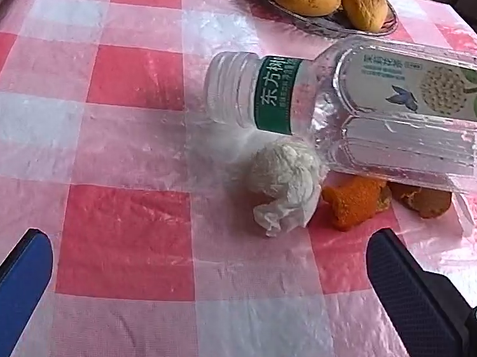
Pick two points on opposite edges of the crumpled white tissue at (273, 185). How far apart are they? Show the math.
True span ≈ 3.5 cm
Edge pixels: (247, 178), (318, 197)
Apparent span = √((318 - 247)² + (197 - 178)²) = 73 px
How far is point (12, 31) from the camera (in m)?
0.233
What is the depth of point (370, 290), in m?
0.157
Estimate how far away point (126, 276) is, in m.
0.145
